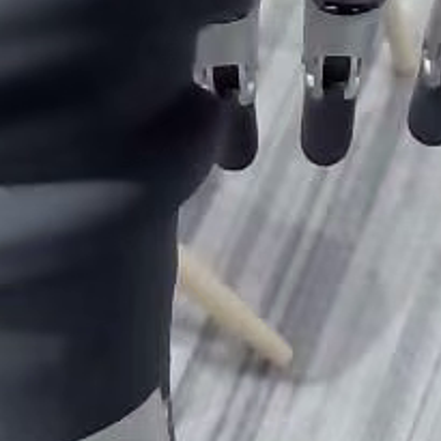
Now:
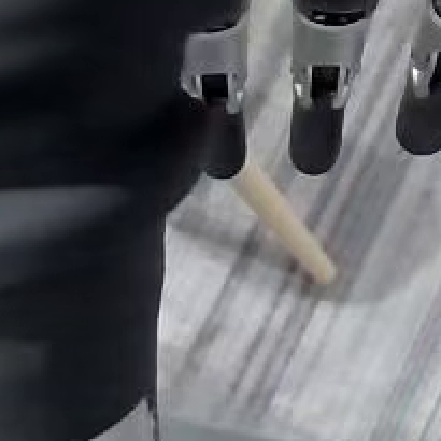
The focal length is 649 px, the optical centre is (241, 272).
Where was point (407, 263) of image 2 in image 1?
[358, 342]
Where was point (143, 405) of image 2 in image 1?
on the gripper
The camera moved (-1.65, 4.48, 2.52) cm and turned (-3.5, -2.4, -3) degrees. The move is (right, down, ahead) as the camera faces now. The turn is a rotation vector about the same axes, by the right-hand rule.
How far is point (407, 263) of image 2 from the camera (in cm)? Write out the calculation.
Same point in image 1: (358, 342)
Lens distortion: small
Corrected for the turn = (358, 342) rotated by (3.5, 2.4, 3) degrees = (383, 309)
Disparity in y = 309 - 263 = 46 px
Pixels from centre = 309 - 272 = 37 px
Depth = (focal length * move down - pixels from centre * move ahead) / disparity = (649 * 4.48 - 37 * 2.52) / 46 = (2907.52 - 93.24) / 46 = 2814.28 / 46 = 61.2 cm
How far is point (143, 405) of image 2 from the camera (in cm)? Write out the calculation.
Same point in image 1: it moves with the camera, so can't triangulate
Depth ~ 5.9 cm
